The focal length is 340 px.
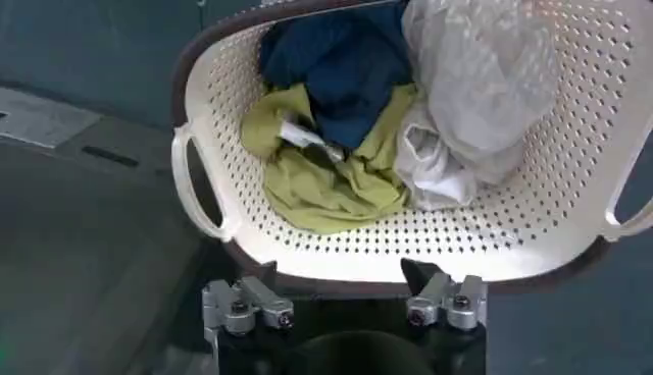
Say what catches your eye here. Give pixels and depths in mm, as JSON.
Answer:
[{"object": "basket", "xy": [532, 245], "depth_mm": 378}]

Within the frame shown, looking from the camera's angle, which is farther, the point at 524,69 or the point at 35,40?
the point at 35,40

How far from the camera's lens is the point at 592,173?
324mm

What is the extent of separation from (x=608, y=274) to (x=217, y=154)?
1.970 ft

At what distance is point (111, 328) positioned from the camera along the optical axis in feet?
1.072

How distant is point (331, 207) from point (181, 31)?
0.294 m

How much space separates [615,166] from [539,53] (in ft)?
0.428

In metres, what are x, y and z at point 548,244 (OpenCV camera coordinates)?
(0.241, 0.057, 0.365)

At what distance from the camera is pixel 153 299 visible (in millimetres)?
352

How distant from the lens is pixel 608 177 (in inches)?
11.99

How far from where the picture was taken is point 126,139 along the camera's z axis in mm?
474

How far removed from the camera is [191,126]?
28.3 cm

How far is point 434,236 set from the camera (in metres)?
0.425

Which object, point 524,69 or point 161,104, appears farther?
point 161,104

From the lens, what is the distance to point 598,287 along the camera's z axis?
0.536 metres

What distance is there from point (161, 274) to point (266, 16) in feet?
0.978

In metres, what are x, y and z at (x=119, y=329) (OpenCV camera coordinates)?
(-0.204, 0.135, 0.328)
